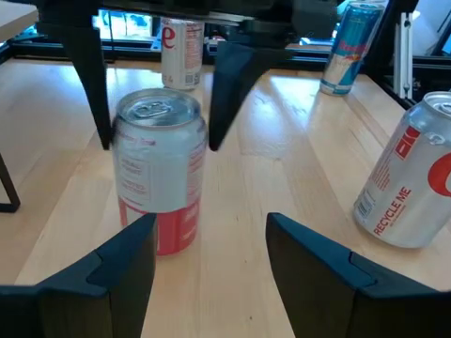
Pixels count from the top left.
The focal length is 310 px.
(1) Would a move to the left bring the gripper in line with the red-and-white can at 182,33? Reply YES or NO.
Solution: YES
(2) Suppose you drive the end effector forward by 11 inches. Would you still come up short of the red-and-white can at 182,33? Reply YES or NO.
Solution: YES
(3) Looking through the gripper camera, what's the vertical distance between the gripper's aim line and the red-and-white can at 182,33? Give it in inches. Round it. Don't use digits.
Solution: Four inches up
